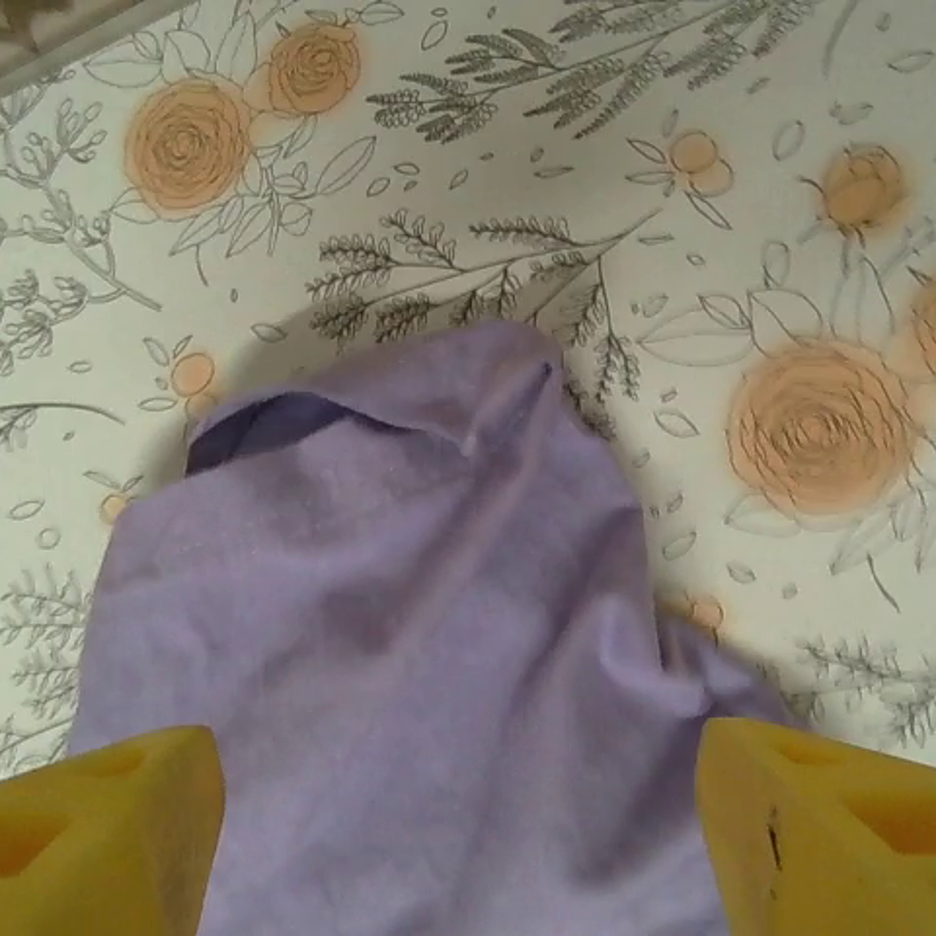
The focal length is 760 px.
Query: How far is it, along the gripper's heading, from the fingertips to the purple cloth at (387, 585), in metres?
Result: 0.084
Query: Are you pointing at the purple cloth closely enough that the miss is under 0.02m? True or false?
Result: false
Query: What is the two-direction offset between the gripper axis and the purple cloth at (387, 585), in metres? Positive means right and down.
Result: (-0.016, 0.031)
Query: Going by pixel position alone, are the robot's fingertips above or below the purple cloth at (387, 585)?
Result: below
